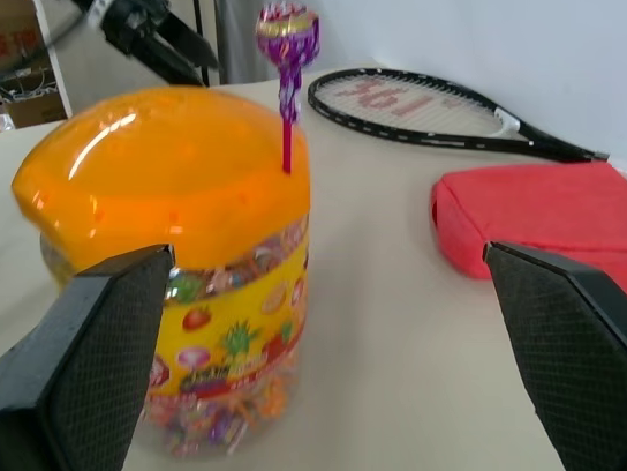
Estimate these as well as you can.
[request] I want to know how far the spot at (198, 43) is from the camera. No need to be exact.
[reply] 41 cm.
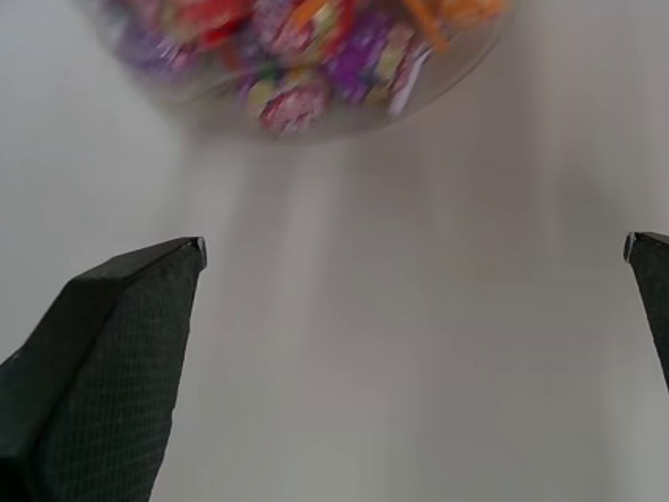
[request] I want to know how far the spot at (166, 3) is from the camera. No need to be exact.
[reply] 13 cm.
